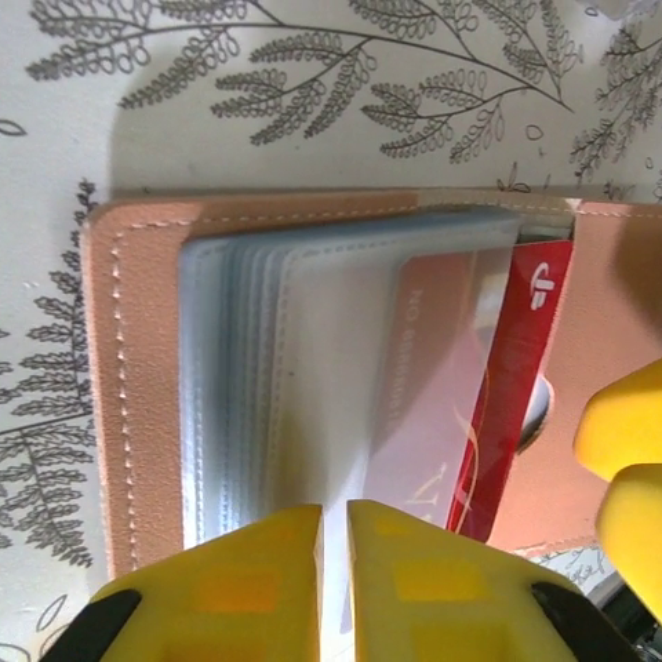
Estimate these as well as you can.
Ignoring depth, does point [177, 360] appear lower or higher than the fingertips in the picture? Higher
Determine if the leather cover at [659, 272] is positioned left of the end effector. No
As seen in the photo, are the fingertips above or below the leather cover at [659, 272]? Below
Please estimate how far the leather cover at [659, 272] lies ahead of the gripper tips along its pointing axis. 2.4 inches
